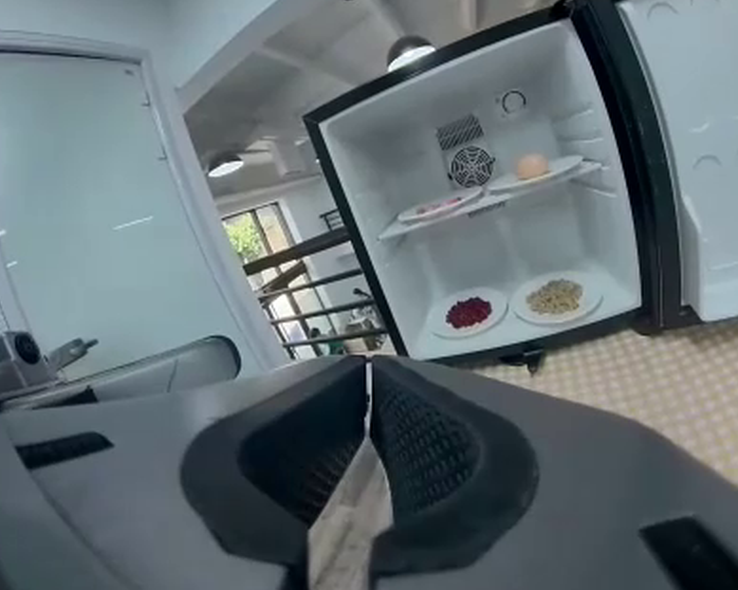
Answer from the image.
Prompt: Which is closest to the camera between the surface at column 313, row 192 and the surface at column 378, row 209?
Response: the surface at column 378, row 209

Prompt: Can you estimate how far the surface at column 158, row 266 is from the surface at column 313, row 192? Answer in m.
Response: 3.86 m

Prompt: Camera distance of the surface at column 272, row 365? Answer in m.
Response: 1.65 m

Prompt: Along the optical axis, what's the offset from the surface at column 230, row 25 to the surface at column 442, row 8? Answer in m.
Response: 1.87 m

